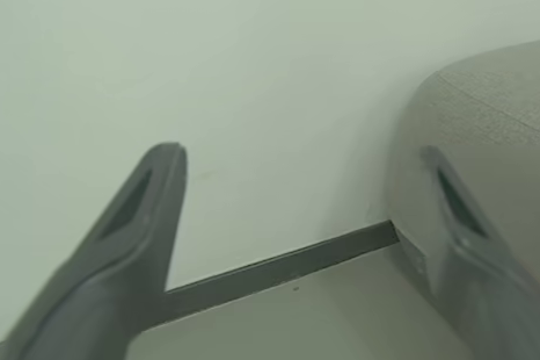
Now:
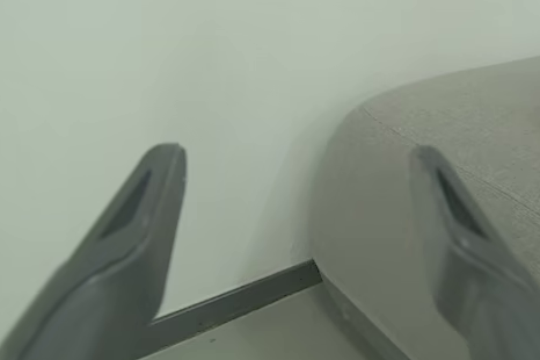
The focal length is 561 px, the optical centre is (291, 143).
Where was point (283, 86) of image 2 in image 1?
[363, 54]
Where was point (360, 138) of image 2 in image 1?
[437, 102]
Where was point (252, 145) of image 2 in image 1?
[333, 110]
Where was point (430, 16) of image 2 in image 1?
out of view
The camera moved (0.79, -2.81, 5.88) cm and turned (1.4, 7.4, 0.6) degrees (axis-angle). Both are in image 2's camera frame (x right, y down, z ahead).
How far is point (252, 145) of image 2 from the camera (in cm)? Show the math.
Same point in image 1: (333, 110)
Lens distortion: small
Without the rotation = (333, 110) rotated by (-1.4, -7.4, -0.6) degrees = (260, 124)
Disparity in y = 124 - 145 = -21 px
Pixels from centre = 124 - 143 = -19 px
Depth = (focal length * move down - pixels from centre * move ahead) / disparity = (561 * (-2.81) - (-19) * 5.88) / (-21) = (-1576.41 - (-111.72)) / (-21) = -1464.69 / (-21) = 69.7 cm
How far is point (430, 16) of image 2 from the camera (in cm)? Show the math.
Same point in image 1: out of view, so can't triangulate
Depth by eye: about 76.1 cm
